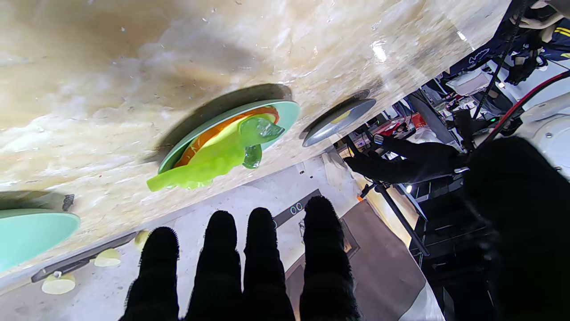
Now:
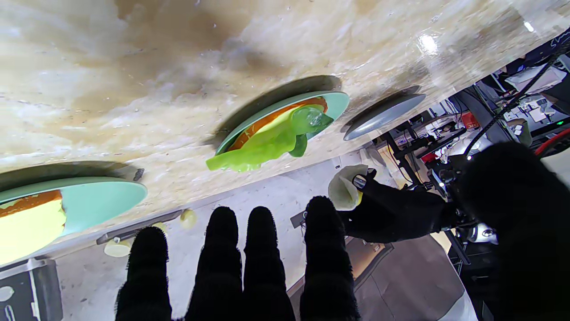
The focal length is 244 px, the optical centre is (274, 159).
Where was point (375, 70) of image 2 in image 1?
[324, 77]
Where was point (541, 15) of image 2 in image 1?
[470, 25]
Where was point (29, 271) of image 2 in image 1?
out of view
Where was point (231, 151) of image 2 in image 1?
[177, 168]
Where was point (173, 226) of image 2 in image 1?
[127, 251]
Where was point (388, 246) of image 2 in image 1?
[354, 246]
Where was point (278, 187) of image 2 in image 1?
[242, 197]
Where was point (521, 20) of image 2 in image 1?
[453, 28]
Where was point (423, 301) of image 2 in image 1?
[390, 296]
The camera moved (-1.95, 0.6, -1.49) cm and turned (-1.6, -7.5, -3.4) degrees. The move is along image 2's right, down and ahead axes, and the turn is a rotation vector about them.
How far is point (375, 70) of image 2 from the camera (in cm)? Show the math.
In image 1: (324, 77)
Lens distortion: small
Without the rotation = (324, 77) rotated by (1.6, 7.5, 3.4) degrees = (364, 70)
Parallax in x = 364 - 375 = -11 px
Pixels from centre = 364 - 274 = 90 px
Depth = (focal length × move right - pixels from centre × move ahead) / parallax = (244 × (-1.95) - 90 × (-1.49)) / (-11) = (-475.8 - (-134.1)) / (-11) = -341.7 / (-11) = 31.1 cm
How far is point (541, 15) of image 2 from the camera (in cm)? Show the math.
In image 1: (470, 25)
Lens distortion: too large to triangulate
Depth by eye ≈ 37.1 cm
